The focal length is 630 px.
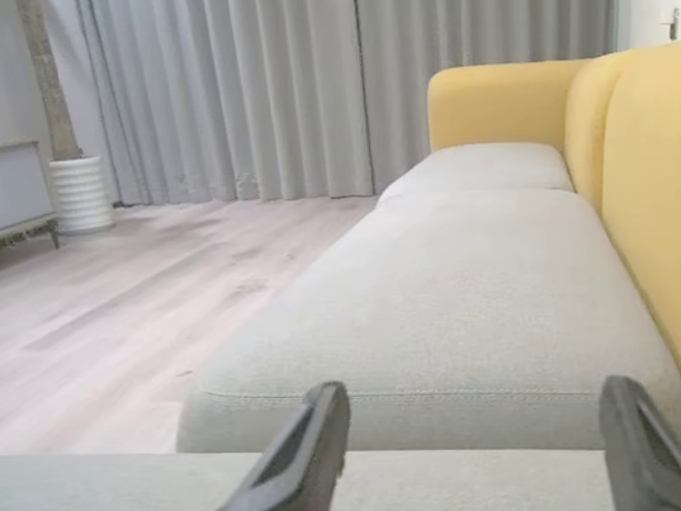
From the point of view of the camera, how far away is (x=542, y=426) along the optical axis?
59.2 cm

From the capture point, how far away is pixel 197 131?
425.6 centimetres

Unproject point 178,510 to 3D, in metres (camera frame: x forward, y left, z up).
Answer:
(0.420, 0.107, -0.169)

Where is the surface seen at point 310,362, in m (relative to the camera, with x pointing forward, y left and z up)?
(0.711, 0.034, -0.119)

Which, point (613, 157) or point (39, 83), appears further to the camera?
point (39, 83)

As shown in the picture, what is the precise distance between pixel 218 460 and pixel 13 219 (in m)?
2.900

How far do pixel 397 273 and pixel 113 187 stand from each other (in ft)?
12.693

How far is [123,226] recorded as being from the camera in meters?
3.803

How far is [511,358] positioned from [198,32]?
3853mm

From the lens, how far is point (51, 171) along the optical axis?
3.472 m

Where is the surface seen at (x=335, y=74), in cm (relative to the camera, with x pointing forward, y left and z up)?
(394.4, 0.9, 105.6)

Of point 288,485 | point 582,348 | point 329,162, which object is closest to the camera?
point 288,485

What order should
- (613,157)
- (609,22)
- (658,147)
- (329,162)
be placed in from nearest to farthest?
(658,147) < (613,157) < (609,22) < (329,162)

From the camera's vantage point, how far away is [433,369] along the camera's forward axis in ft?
2.159

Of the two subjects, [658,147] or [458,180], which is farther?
[458,180]

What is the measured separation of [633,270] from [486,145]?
1.798m

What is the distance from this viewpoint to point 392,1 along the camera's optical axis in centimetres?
376.9

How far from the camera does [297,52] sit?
13.051 ft

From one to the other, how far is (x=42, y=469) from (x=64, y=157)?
3.487m

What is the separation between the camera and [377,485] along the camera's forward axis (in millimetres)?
418

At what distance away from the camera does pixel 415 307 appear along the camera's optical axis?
0.797 m

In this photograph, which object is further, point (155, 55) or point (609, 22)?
point (155, 55)

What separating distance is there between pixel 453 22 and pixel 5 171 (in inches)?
93.59
